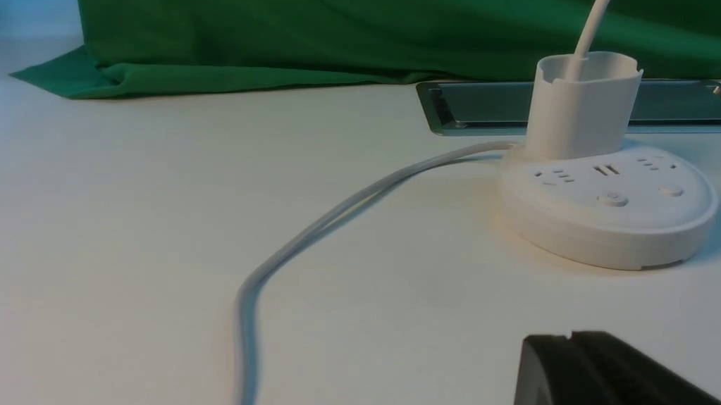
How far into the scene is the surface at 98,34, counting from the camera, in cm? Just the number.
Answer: 62.7
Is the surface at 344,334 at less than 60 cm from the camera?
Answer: yes
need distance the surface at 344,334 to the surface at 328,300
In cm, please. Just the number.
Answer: 3.0
